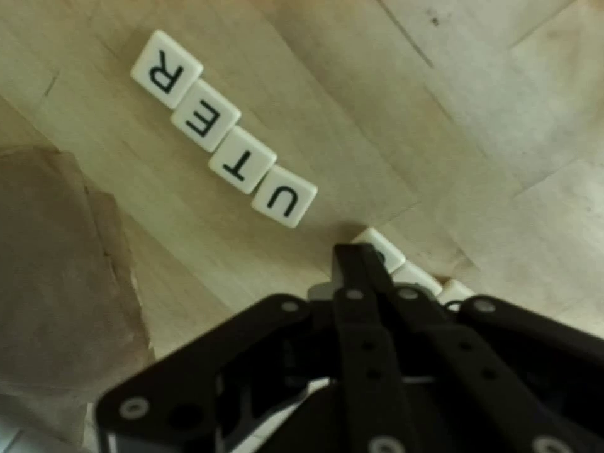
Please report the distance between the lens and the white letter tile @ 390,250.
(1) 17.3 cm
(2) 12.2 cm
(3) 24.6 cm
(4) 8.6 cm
(1)

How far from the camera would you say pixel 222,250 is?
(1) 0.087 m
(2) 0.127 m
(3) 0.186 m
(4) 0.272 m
(3)

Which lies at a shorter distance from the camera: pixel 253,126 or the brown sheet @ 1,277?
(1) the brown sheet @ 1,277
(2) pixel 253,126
(2)

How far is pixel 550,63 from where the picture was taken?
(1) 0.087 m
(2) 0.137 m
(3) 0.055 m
(2)

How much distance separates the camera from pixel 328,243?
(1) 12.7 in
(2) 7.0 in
(2)

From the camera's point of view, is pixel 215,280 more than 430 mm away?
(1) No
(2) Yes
(1)

